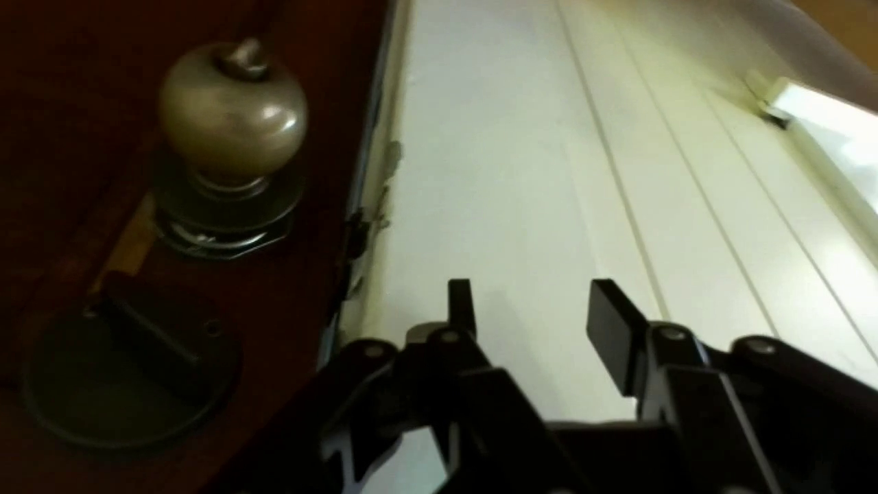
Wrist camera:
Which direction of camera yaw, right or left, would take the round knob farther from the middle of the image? right
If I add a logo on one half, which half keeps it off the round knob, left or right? right
